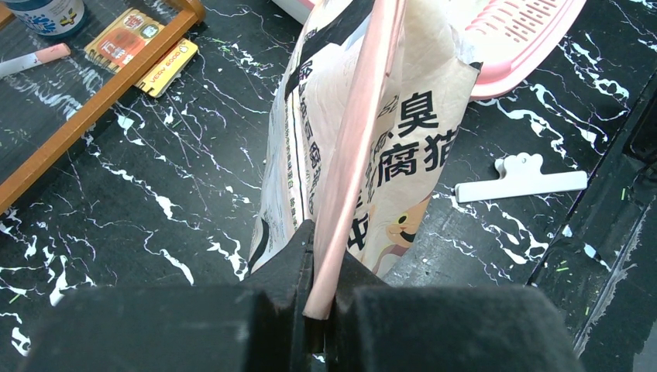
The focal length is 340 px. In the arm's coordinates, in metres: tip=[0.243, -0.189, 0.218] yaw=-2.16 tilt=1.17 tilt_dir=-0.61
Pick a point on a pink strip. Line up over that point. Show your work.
Pink strip: at (359, 139)
Spot straight below the gripper: (317, 229)
Gap right in the image ≈ 0.009 m
Gap up in the image ≈ 0.012 m
Image right, in the arm's axes = (cos(yaw), sin(yaw)) = (cos(-2.16), sin(-2.16)) = (-0.556, -0.831)
Image up, in the arm's axes = (-sin(yaw), cos(yaw)) = (0.831, -0.556)
Move = gap right × image right + gap up × image up = 0.009 × (-0.556, -0.831) + 0.012 × (0.831, -0.556) = (0.005, -0.014) m
Goal = tip + move = (0.243, -0.189) + (0.005, -0.014) = (0.248, -0.203) m
Length of the move = √(0.005² + (-0.014)²) = 0.015 m
Already lined up (within 0.02 m)? 0.015 < 0.02, so yes
